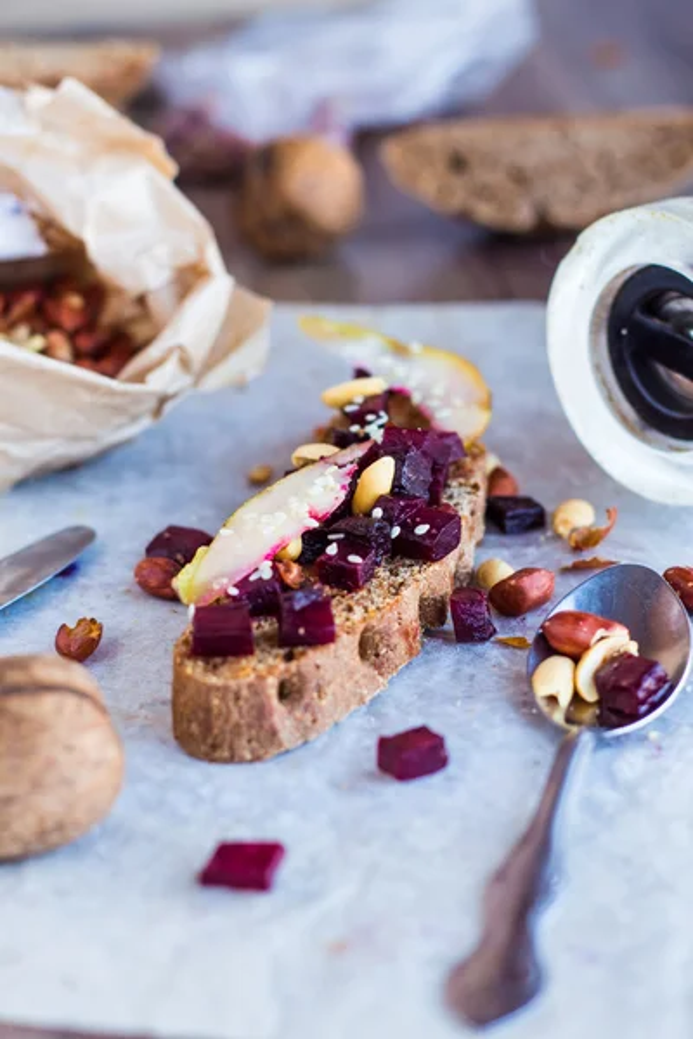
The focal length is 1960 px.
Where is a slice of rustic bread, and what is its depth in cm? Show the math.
Pixel: (333, 671)
Endpoints: (187, 750), (482, 532)
Apparent span = sqrt((482 - 187)^2 + (750 - 532)^2) = 367 px
Real span ≈ 6.9 cm
Distance from the camera = focal length * real span / apparent span = 1960 * 6.9 / 367 = 36.9 cm
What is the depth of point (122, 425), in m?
0.46
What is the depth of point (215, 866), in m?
0.33
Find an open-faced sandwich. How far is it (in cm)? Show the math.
Pixel: (336, 554)
Endpoints: (208, 759), (458, 357)
Apparent span = sqrt((458 - 208)^2 + (759 - 357)^2) = 473 px
Real span ≈ 9.4 cm
Distance from the camera = focal length * real span / apparent span = 1960 * 9.4 / 473 = 39.0 cm
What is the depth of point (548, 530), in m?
0.44
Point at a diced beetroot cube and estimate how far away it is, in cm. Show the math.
Pixel: (243, 866)
Endpoints: (198, 877), (283, 858)
Apparent span = sqrt((283 - 198)^2 + (877 - 858)^2) = 87 px
Real span ≈ 1.5 cm
Distance from the camera = focal length * real span / apparent span = 1960 * 1.5 / 87 = 33.8 cm
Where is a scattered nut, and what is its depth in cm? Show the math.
Pixel: (579, 631)
Endpoints: (543, 632), (626, 629)
Apparent span = sqrt((626 - 543)^2 + (632 - 629)^2) = 83 px
Real span ≈ 1.6 cm
Distance from the camera = focal length * real span / apparent span = 1960 * 1.6 / 83 = 37.8 cm
